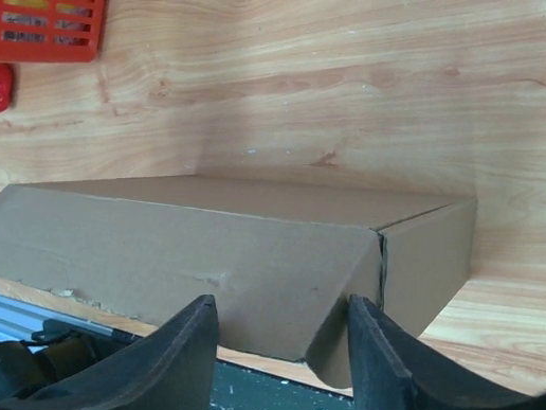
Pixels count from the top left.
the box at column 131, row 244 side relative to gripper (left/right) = left
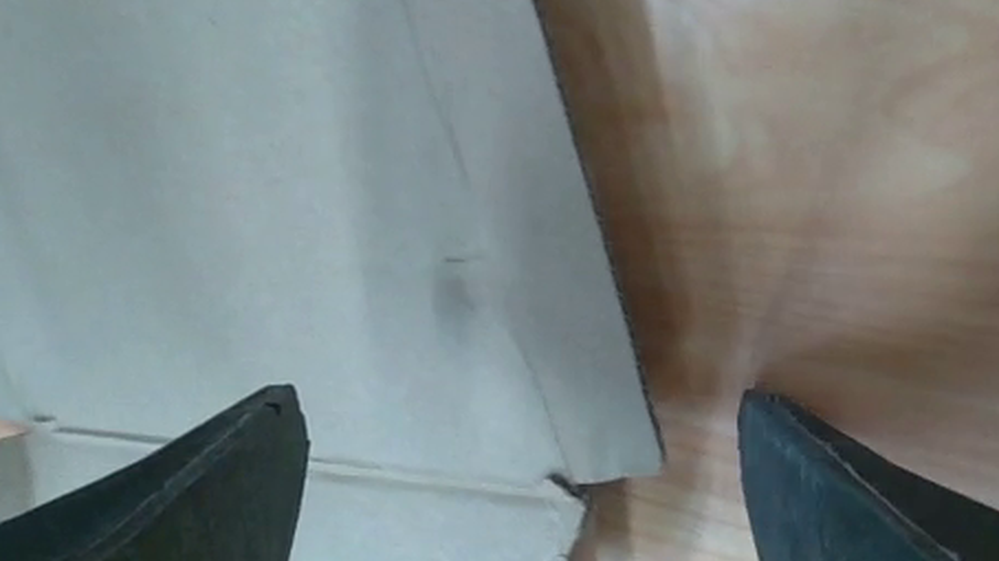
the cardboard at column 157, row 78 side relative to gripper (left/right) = left
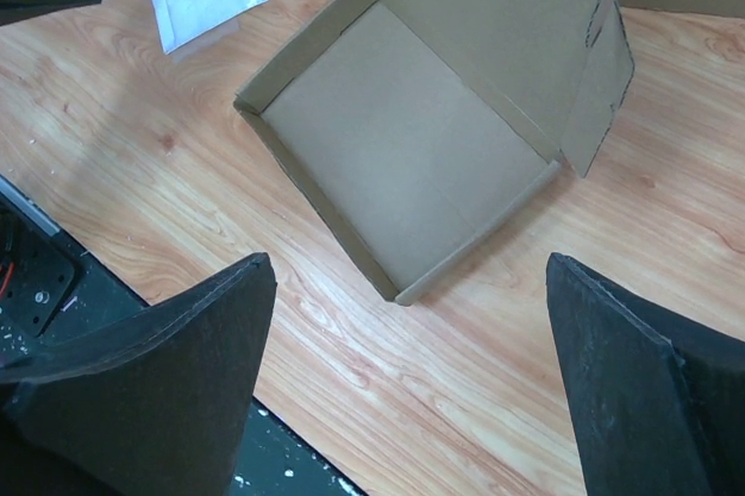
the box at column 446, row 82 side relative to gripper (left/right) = right
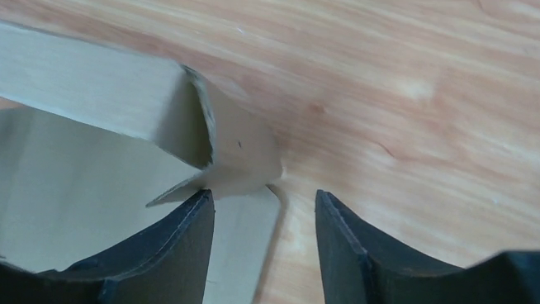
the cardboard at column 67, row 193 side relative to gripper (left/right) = left
